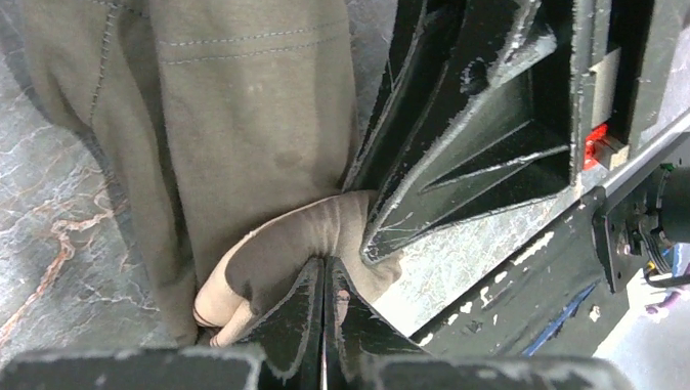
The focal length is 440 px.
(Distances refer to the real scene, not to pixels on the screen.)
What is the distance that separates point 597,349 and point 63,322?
0.355 meters

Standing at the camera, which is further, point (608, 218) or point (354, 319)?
point (608, 218)

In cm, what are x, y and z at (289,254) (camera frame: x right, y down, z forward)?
(-1.8, 1.9, 13.7)

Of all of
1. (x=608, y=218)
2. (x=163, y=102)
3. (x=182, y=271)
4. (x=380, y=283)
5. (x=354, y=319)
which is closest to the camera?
(x=354, y=319)

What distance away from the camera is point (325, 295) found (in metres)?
0.110

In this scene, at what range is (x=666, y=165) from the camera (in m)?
0.371

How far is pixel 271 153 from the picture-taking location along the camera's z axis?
0.137 metres

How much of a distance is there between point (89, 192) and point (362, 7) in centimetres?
13.2

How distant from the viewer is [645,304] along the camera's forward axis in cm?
38.4

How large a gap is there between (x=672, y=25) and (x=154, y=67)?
13.7 cm

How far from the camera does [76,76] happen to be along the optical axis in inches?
4.69

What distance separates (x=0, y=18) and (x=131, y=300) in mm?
88

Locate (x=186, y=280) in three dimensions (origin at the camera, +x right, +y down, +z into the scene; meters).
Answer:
(-0.052, 0.028, 0.142)

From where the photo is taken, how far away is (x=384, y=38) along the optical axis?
202mm

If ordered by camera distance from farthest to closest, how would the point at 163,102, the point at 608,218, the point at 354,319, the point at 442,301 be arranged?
1. the point at 608,218
2. the point at 442,301
3. the point at 163,102
4. the point at 354,319

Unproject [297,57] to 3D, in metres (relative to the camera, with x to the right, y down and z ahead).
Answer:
(-0.015, -0.042, 0.137)

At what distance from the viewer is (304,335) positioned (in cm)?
8.4

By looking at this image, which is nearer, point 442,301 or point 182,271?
point 182,271

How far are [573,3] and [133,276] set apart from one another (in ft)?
0.472

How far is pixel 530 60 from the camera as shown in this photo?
11.5cm

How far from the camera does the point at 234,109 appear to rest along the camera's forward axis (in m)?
0.128

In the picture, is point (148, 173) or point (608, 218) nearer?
point (148, 173)

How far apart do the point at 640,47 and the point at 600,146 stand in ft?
0.129
